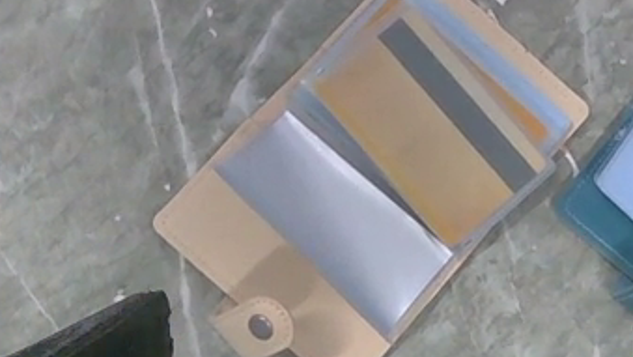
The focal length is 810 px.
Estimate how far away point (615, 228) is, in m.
0.339
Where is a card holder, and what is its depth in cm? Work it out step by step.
Position in the image: (327, 221)
Endpoints: (223, 336), (505, 32)
Span in pixels = sqrt((505 - 223)^2 + (336 - 32)^2) = 415 px
Physical span: about 17.0 cm
Distance = focal length * physical span / span in pixels = 810 * 17.0 / 415 = 33.2 cm
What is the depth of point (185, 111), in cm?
33.1
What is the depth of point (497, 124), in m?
0.332
